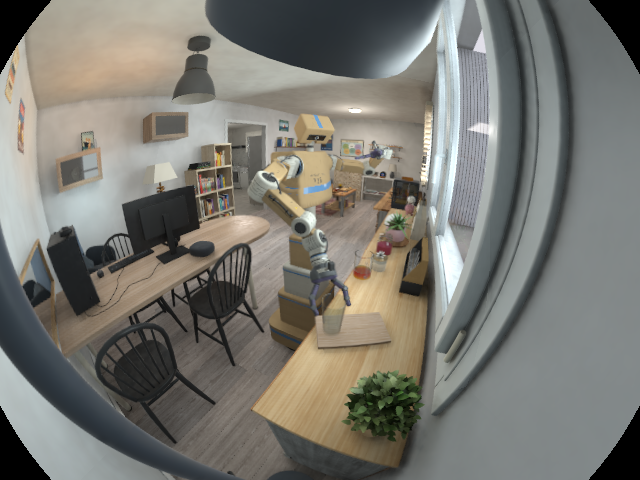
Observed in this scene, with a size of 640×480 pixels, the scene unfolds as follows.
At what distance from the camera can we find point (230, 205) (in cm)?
374.1

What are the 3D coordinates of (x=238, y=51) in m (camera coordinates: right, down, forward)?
(-0.779, -1.802, 1.415)

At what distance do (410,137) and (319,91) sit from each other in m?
3.46

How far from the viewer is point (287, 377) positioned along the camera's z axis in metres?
0.55

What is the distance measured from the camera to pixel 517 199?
0.681 feet

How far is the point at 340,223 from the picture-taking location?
4400 millimetres

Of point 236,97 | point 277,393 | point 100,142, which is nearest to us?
point 277,393

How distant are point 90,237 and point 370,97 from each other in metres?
4.87

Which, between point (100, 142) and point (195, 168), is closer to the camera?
point (100, 142)

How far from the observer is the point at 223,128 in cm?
343.1

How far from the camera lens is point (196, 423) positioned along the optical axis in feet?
2.83

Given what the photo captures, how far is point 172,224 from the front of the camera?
134.9 centimetres

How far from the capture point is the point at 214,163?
10.126 feet

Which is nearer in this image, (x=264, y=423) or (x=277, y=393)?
(x=277, y=393)

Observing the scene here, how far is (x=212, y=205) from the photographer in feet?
10.79

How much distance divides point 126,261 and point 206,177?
2184 mm

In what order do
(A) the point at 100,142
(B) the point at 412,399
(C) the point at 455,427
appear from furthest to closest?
(A) the point at 100,142 > (B) the point at 412,399 > (C) the point at 455,427

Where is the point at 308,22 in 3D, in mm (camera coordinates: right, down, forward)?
(-9, -176, 112)

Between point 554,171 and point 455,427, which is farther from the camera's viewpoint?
point 455,427

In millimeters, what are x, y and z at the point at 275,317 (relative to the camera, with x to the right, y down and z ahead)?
(-356, 621, 1639)

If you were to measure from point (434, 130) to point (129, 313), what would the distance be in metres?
3.23

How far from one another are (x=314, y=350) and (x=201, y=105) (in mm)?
3981

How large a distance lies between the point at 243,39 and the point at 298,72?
279.5 centimetres
